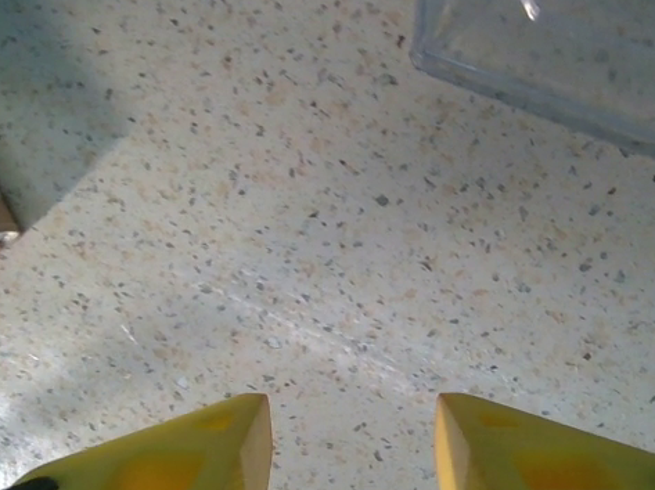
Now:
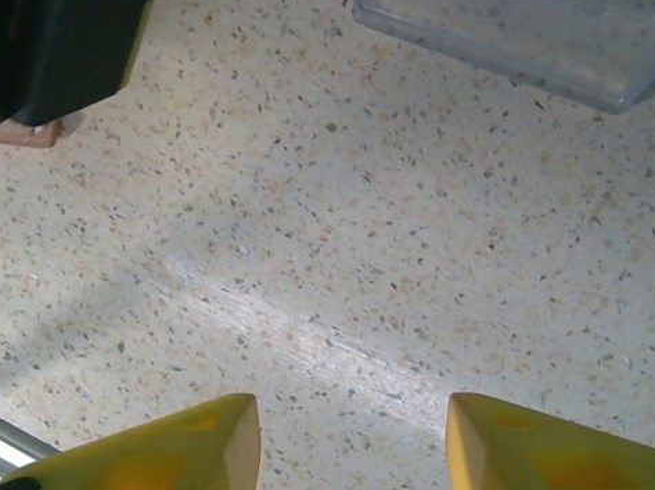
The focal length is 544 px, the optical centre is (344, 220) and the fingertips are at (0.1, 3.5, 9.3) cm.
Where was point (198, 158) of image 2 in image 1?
[217, 231]
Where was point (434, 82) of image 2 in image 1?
[517, 148]
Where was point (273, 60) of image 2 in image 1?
[308, 114]
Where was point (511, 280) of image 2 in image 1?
[612, 399]
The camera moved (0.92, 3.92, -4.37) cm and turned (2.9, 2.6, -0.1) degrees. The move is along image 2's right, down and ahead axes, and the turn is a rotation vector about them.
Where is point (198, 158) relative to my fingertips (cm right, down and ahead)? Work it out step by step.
In image 1: (217, 231)
Lens distortion: small
Corrected for the turn = (217, 231) rotated by (-2.9, -2.6, 0.1) degrees = (190, 259)
Shift in y = 259 - 158 = 101 px
Pixels from centre = 259 - 220 = 39 px
Depth = (focal length * move down - pixels from centre * move ahead) / shift = (544 * 3.92 - 39 * (-4.37)) / 101 = (2132.48 - (-170.43)) / 101 = 2302.91 / 101 = 22.8 cm
Right of the camera = (x - centre x) * depth / focal length = (198 - 344) * 22.8 / 544 = -6.1 cm
Down from the camera = (y - centre y) * depth / focal length = (158 - 220) * 22.8 / 544 = -2.6 cm
Offset = (right, down, depth) - fingertips = (-6.1, -2.6, 22.8) - (0.1, 3.5, 9.3) = (-6.2, -6.1, 13.5) cm
Is that point where the fingertips would close? no
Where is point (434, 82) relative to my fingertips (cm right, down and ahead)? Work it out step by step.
In image 1: (517, 148)
Lens distortion: small
Corrected for the turn = (517, 148) rotated by (-2.9, -2.6, 0.1) degrees = (489, 177)
Shift in y = 177 - 82 = 95 px
Pixels from centre = 177 - 220 = -43 px
Depth = (focal length * move down - pixels from centre * move ahead) / shift = (544 * 3.92 - (-43) * (-4.37)) / 95 = (2132.48 - 187.91) / 95 = 1944.57 / 95 = 20.5 cm
Right of the camera = (x - centre x) * depth / focal length = (434 - 344) * 20.5 / 544 = 3.4 cm
Down from the camera = (y - centre y) * depth / focal length = (82 - 220) * 20.5 / 544 = -5.2 cm
Offset = (right, down, depth) - fingertips = (3.4, -5.2, 20.5) - (0.1, 3.5, 9.3) = (3.3, -8.7, 11.2) cm
Is that point where the fingertips would close? no
